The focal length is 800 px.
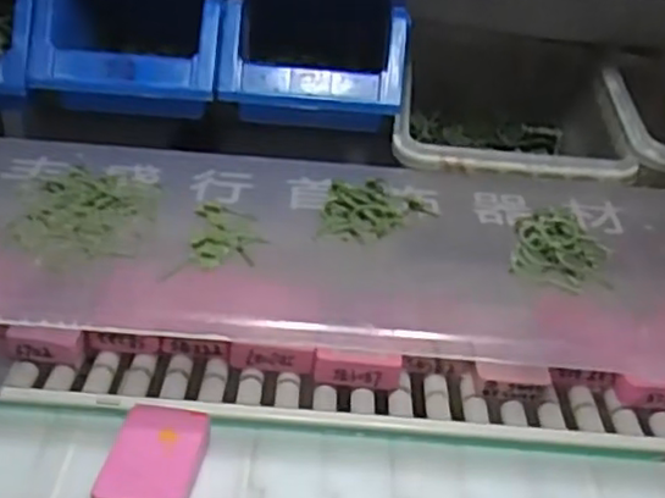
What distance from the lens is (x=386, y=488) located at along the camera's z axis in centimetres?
42.3

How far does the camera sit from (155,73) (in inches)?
20.77

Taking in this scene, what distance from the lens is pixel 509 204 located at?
503mm

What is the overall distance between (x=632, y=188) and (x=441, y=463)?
0.226 metres

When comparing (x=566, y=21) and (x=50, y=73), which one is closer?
(x=50, y=73)

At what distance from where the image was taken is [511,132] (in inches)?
26.96

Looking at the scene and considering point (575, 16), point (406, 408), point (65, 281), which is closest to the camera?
point (65, 281)

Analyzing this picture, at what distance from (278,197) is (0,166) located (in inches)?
6.88

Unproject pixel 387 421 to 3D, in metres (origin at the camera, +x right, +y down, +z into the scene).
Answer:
(0.033, 0.103, 0.477)

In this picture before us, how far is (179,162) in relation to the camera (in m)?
0.519

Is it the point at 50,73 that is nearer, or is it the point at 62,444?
the point at 62,444

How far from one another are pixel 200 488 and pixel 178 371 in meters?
0.106

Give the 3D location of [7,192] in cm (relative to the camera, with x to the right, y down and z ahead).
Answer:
(-19.0, -3.3, 46.5)

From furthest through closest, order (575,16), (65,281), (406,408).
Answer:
(575,16) > (406,408) > (65,281)

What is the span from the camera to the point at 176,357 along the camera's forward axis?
1.674 feet

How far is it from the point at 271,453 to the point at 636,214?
26.8cm

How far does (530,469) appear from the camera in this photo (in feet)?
1.448

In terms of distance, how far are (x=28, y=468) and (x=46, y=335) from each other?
97mm

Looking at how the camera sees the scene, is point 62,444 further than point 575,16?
No

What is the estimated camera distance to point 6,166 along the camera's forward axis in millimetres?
497

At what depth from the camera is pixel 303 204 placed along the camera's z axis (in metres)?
0.486

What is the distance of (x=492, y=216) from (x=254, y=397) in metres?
0.183

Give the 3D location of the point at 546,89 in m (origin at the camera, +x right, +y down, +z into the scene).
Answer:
(0.181, -0.135, 0.678)
